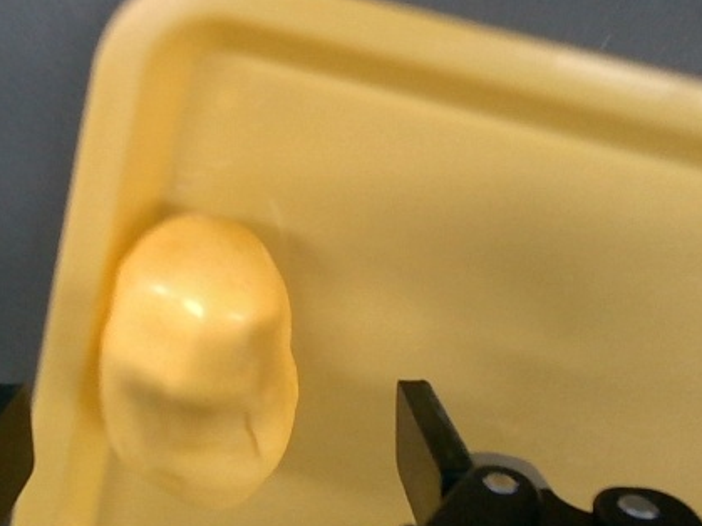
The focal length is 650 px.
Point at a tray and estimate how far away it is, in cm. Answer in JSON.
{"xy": [520, 275], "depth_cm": 22.0}
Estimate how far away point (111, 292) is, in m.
0.207
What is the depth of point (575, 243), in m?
0.217
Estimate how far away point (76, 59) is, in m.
0.217
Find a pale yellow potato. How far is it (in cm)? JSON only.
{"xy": [198, 384], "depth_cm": 18.4}
